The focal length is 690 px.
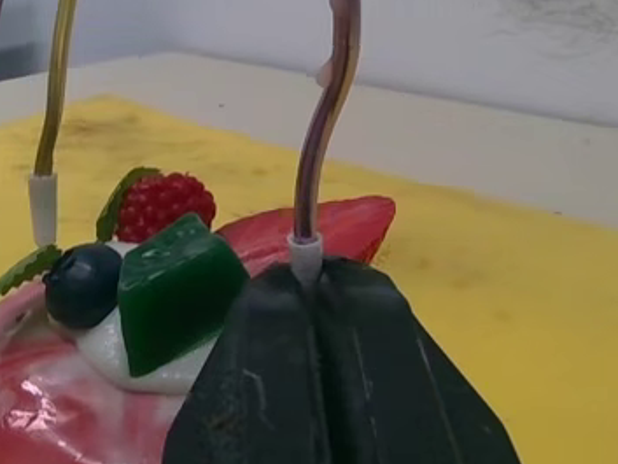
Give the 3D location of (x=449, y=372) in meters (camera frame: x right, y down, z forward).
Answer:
(0.014, 0.014, 0.072)

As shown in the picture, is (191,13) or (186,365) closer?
(186,365)

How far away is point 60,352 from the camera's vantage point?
0.355 ft

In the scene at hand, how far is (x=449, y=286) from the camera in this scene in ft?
0.925

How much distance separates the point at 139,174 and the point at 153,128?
0.363 meters

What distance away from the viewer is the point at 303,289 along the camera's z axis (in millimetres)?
92

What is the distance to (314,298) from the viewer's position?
9.0cm

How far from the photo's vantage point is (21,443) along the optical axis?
0.325 ft

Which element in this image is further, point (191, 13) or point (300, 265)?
point (191, 13)

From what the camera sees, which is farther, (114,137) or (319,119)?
(114,137)

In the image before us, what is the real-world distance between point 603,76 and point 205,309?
1.798 feet

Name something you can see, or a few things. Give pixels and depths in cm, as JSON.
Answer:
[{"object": "strawberry", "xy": [359, 224], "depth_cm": 12.1}]

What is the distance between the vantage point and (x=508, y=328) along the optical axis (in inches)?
10.06

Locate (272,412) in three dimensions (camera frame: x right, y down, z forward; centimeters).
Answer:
(-0.3, 1.7, 6.3)

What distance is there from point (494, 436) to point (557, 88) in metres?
0.578

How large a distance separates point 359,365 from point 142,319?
0.044m

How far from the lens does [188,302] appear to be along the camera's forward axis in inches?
4.04

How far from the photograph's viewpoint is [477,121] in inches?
22.20
